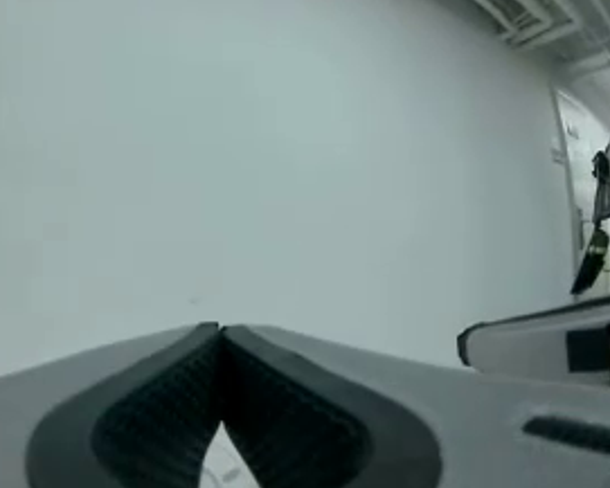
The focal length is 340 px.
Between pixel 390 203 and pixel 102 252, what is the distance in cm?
100.3

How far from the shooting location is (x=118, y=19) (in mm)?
736

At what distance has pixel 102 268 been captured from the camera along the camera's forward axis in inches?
29.45

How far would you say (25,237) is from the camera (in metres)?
0.641

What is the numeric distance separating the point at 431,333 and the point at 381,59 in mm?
1150

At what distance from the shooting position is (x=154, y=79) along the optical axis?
2.648ft

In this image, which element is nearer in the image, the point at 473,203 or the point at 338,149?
the point at 338,149

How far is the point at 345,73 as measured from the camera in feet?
3.971

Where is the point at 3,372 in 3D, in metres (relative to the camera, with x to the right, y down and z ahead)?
(-0.686, 0.355, 0.615)

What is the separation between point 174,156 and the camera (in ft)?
2.779

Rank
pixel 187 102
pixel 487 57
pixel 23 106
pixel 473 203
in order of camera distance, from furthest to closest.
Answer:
pixel 487 57 → pixel 473 203 → pixel 187 102 → pixel 23 106

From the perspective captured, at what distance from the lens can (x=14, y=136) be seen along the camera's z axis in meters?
0.608

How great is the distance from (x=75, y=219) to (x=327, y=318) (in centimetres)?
80.2

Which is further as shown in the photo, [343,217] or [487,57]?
[487,57]

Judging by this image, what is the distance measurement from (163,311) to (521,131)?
233.0 cm

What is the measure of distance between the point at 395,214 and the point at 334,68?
1.959 ft

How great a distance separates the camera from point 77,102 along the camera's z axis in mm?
693

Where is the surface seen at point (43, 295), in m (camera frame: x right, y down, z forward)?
(-0.605, 0.154, 0.669)

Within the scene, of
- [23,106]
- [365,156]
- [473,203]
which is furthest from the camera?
[473,203]

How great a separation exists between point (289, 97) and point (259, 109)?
0.416ft

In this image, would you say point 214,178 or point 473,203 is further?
point 473,203

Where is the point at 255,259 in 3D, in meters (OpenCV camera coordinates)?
(-0.140, 0.047, 0.983)

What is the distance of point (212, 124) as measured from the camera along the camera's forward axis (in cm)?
91.0
